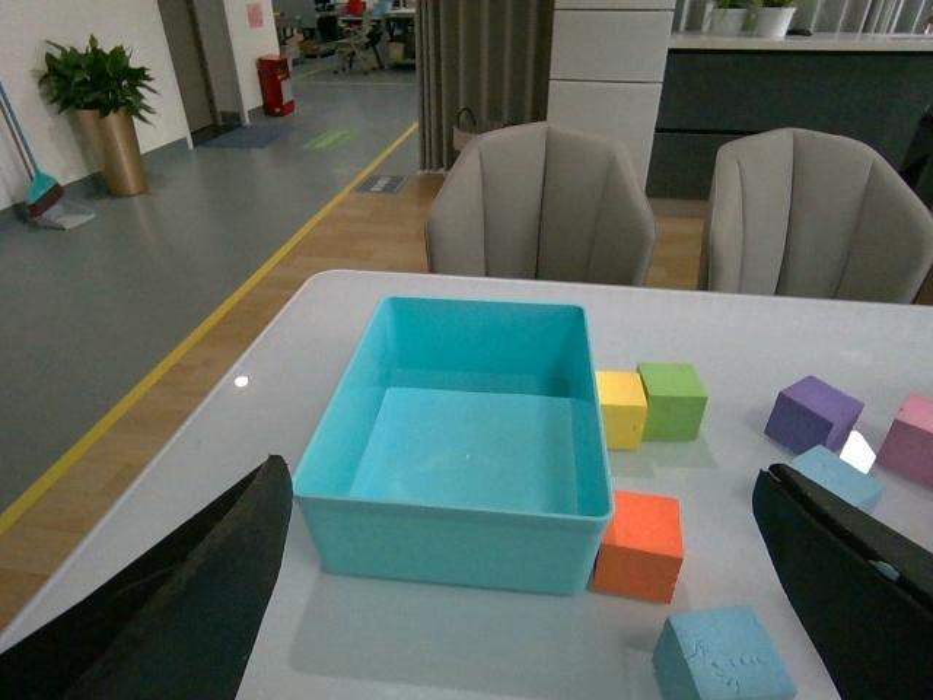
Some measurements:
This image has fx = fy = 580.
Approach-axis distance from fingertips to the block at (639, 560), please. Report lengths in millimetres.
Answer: 225
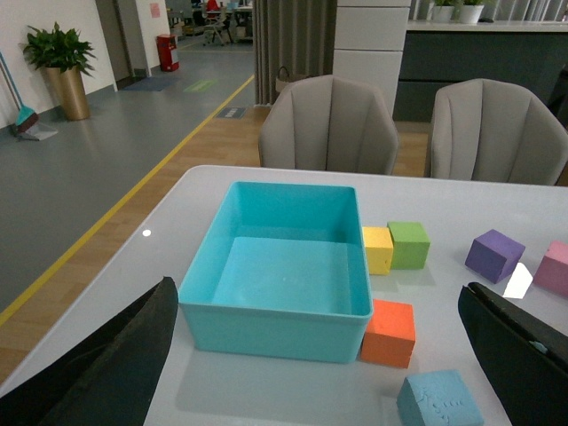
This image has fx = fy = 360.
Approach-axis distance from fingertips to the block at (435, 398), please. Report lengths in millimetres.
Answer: 143
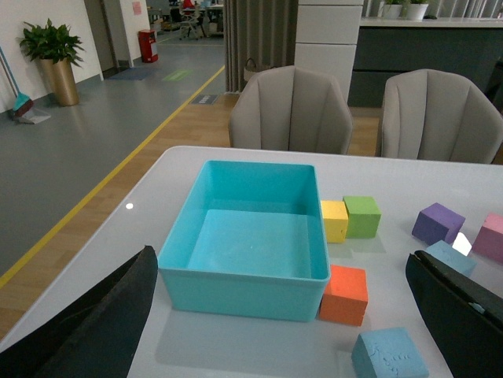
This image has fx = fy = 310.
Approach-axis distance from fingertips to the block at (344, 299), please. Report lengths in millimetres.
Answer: 223
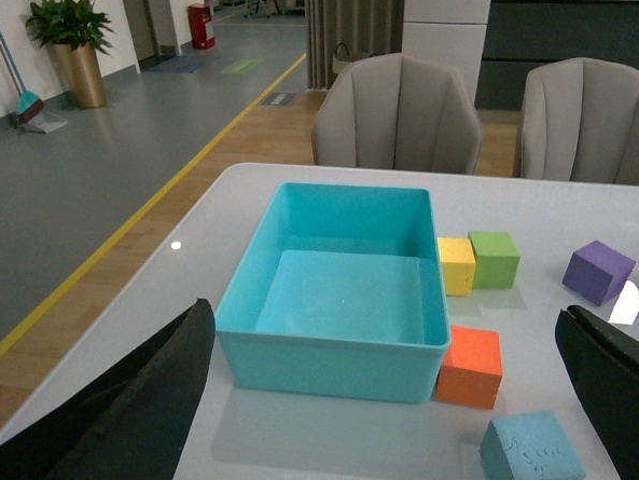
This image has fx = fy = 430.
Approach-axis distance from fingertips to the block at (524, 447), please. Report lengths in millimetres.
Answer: 143
